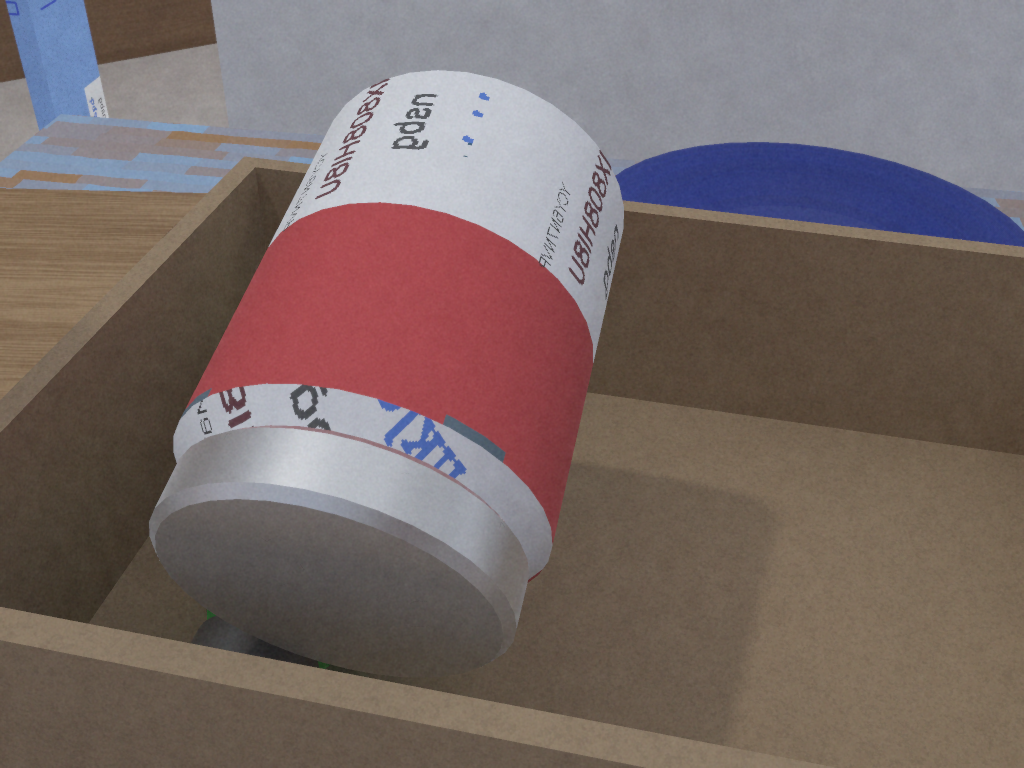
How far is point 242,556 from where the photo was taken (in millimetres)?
186

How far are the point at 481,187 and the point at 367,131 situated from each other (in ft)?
0.103

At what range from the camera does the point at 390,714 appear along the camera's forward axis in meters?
0.175

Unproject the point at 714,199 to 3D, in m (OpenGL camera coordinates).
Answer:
(0.094, 0.085, -0.483)

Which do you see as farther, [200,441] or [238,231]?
[238,231]

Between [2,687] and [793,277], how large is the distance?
0.795 ft

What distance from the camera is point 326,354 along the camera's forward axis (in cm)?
17.9

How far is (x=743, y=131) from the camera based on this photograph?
2.529 feet

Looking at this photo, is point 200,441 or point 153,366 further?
point 153,366

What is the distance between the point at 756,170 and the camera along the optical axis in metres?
0.498

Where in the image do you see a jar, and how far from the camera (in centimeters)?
(401, 384), 17.6 centimeters

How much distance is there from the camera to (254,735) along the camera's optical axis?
18.6 cm

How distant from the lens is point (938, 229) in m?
0.459

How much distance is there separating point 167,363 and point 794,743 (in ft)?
0.654

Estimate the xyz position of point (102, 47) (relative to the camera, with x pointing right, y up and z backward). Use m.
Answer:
(-1.189, 0.977, -3.030)

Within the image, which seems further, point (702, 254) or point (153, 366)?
point (702, 254)

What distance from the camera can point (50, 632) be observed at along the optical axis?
7.37 inches

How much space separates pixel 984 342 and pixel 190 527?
25.2cm
